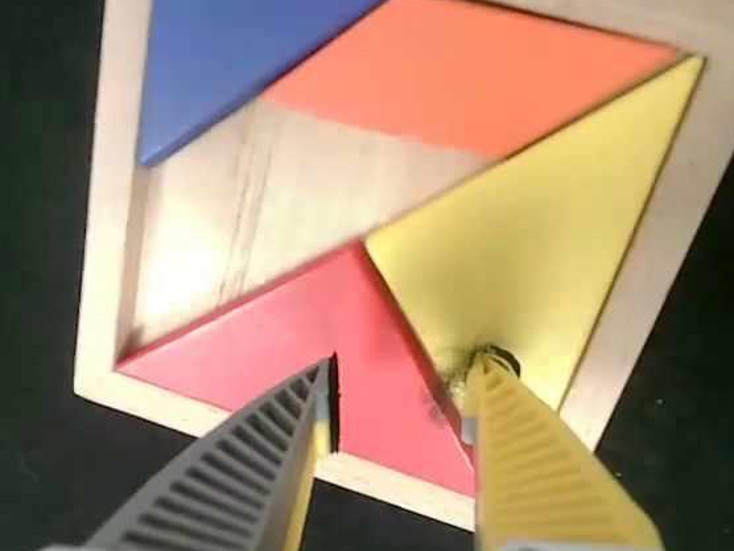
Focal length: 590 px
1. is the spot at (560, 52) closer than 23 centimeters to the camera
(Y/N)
Y
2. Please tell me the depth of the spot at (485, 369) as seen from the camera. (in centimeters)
12.4 centimeters
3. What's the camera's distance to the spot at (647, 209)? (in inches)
4.8 inches
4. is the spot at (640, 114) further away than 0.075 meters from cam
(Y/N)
Y
